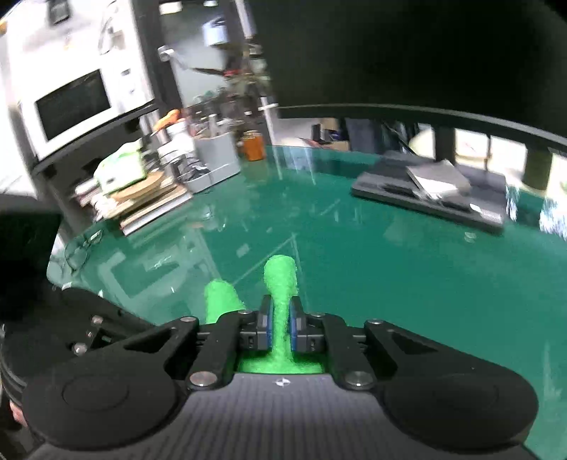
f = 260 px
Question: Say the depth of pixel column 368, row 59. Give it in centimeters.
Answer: 25.7 centimeters

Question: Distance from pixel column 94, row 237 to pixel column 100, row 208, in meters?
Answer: 0.081 meters

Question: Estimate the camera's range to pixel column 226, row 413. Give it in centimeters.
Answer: 4.3 centimeters

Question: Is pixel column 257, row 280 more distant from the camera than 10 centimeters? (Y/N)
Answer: Y

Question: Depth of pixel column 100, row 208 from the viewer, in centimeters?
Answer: 40.5 centimeters

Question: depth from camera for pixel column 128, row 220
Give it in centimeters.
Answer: 40.2 centimeters

